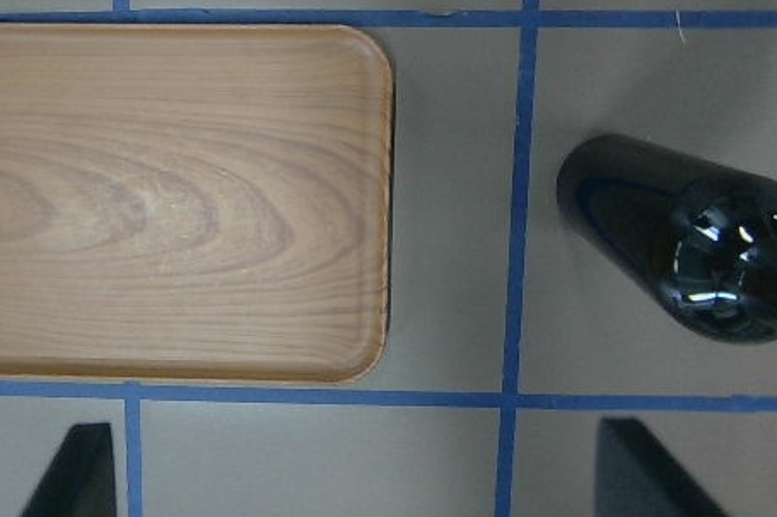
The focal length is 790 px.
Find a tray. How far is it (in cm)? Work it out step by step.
Location: (125, 200)
Opposite edges: (134, 376), (137, 27)
Size in the image = √((137 − 134)² + (376 − 27)²) = 349 px
Actual size ≈ 22.3 cm
Distance from the camera = focal length × actual size / size in the image = 790 × 22.3 / 349 = 50.5 cm
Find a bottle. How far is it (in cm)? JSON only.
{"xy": [724, 246], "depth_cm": 31.6}
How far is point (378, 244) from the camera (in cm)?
48.9
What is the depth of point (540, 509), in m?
0.516
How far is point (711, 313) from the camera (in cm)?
31.9
